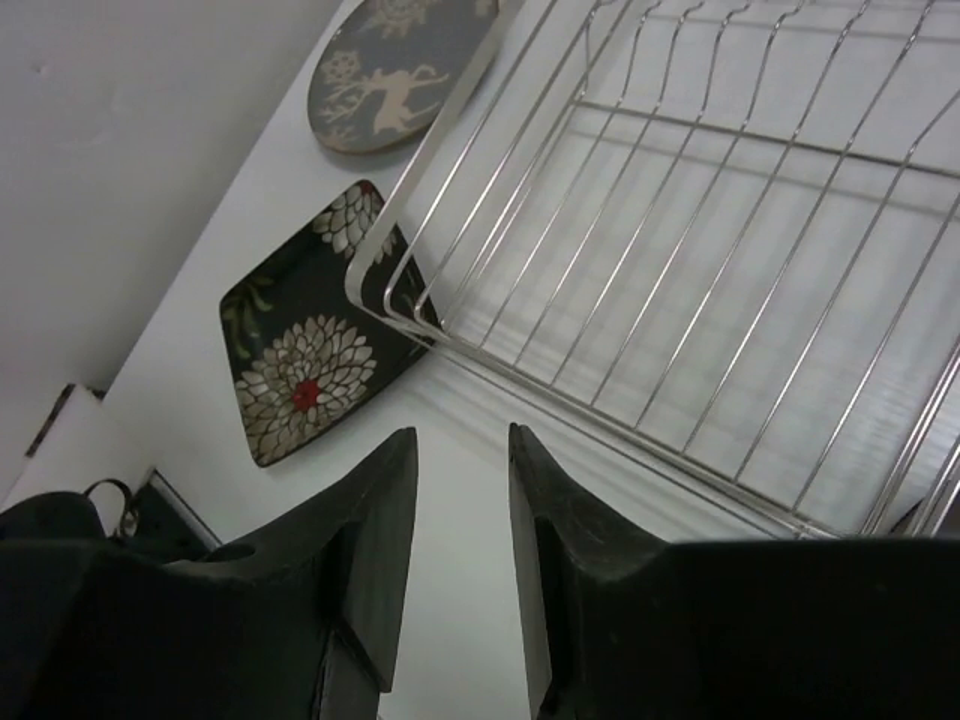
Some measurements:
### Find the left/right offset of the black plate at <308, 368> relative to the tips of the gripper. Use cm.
13.9 cm left

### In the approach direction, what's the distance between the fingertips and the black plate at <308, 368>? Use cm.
23.3 cm

